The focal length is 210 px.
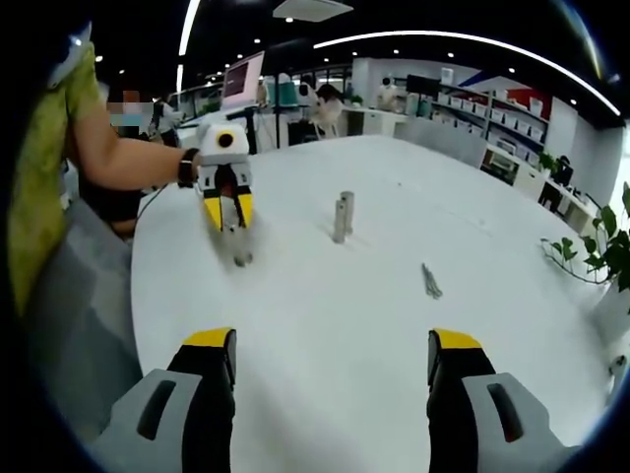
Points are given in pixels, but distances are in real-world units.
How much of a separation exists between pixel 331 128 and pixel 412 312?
2.442 m

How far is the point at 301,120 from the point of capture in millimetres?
2104

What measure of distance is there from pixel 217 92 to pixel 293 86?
4451mm

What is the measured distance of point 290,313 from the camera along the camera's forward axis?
20.7 centimetres

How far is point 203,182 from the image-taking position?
24.3 cm

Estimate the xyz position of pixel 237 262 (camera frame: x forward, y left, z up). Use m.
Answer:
(0.258, 0.115, -0.029)

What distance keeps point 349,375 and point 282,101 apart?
2064 mm

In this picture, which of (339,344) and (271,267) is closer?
(339,344)

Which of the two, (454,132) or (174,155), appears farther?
(454,132)

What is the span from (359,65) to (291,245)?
620.4 centimetres

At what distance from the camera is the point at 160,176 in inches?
10.66

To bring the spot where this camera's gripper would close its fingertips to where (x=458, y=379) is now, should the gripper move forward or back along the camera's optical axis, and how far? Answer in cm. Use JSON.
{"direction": "back", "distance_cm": 7.7}

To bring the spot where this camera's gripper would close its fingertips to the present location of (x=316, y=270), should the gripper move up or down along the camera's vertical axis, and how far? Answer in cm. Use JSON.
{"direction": "up", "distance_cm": 2.5}

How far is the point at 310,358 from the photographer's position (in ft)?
0.556

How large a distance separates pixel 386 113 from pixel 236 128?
3514mm

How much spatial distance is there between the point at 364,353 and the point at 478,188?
2.104 ft

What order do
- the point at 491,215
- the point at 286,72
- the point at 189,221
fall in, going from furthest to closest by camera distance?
1. the point at 286,72
2. the point at 491,215
3. the point at 189,221

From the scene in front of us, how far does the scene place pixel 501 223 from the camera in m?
0.369

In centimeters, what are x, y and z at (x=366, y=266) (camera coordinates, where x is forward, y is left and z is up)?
(26.4, -5.3, -3.3)

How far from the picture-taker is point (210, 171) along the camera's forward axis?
260mm

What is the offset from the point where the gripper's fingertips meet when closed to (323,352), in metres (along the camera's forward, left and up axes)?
(0.050, 0.006, -0.042)

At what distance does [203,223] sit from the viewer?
0.335 m

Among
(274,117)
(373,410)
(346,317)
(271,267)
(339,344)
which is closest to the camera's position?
(373,410)

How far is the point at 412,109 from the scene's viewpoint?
3.190 metres

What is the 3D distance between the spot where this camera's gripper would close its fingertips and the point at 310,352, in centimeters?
6.6

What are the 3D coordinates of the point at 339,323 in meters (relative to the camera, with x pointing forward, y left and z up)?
(0.200, -0.014, -0.084)

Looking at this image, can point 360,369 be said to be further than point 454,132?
No
